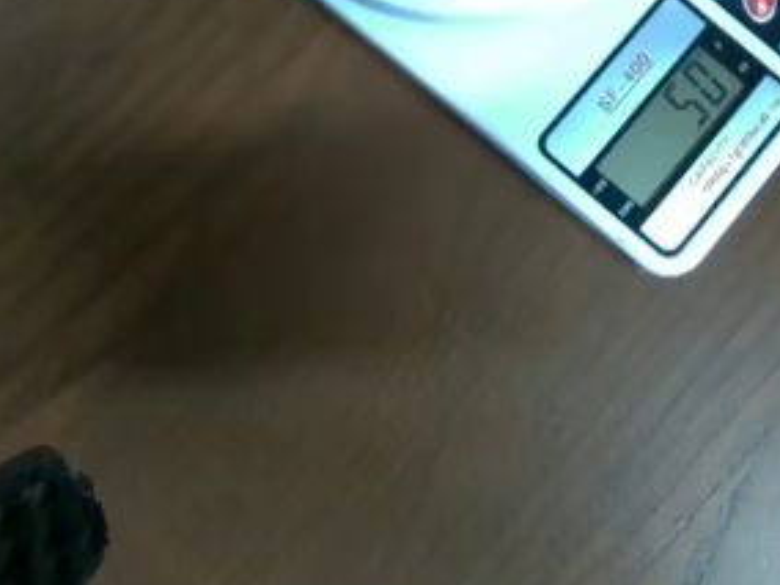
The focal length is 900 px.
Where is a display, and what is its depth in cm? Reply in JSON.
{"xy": [693, 105], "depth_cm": 27.8}
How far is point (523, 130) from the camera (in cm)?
27.5
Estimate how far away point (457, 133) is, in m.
0.30
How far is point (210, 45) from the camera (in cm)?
30.9
